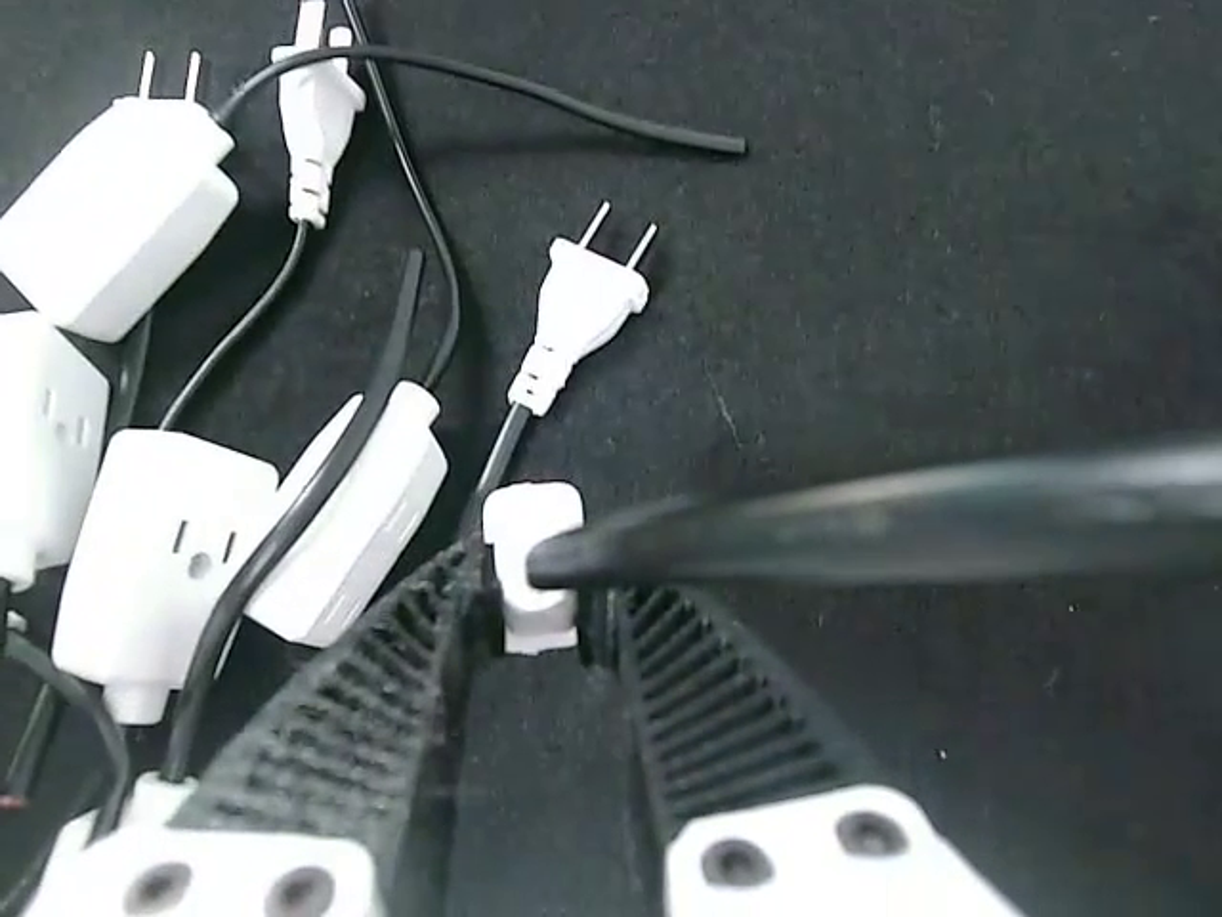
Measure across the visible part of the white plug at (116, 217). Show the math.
Real size ~ 5.7 cm
Edge pixels: (36, 308), (208, 113)
Size in pixels = sqrt((208 - 36)**2 + (308 - 113)**2) = 260 px
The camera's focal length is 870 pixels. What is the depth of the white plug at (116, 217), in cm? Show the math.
Distance from the camera = focal length * real size / size in pixels = 870 * 5.7 / 260 = 19.1 cm
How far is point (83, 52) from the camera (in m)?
0.233
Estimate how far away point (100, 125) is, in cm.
19.4
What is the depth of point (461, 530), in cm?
19.1
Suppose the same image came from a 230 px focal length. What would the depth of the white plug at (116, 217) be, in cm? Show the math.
Distance from the camera = focal length * real size / size in pixels = 230 * 5.7 / 260 = 5.0 cm
